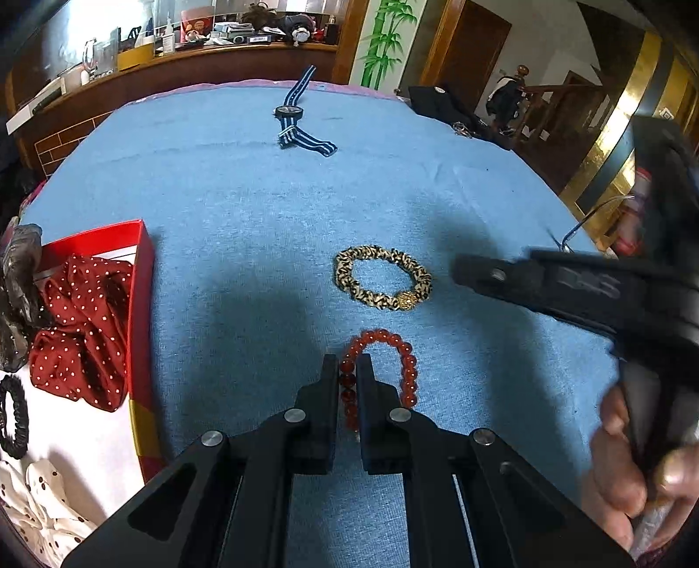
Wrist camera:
Along the viewing direction, how far away is the blue cloth located at (x=245, y=227)? No need to be exact. 186 millimeters
Let me know the depth of the leopard-print scrunchie located at (x=383, y=280). No need to be exact. 183 millimeters
does the blue-striped watch located at (x=289, y=112) exceed 160 millimeters in distance from the camera yes
How far is the red box located at (x=144, y=280) away from the leopard-print scrunchie located at (x=383, y=280)? No need to be exact. 157 millimeters
Which one is farther, camera-wise: the spot at pixel (x=326, y=191) or the spot at pixel (x=515, y=445)? the spot at pixel (x=326, y=191)
What's the camera's distance to the red box located at (x=144, y=280)? No need to be exact. 128 millimeters
How far away from the viewer does the spot at pixel (x=184, y=261) sit? No need to be exact. 159 millimeters
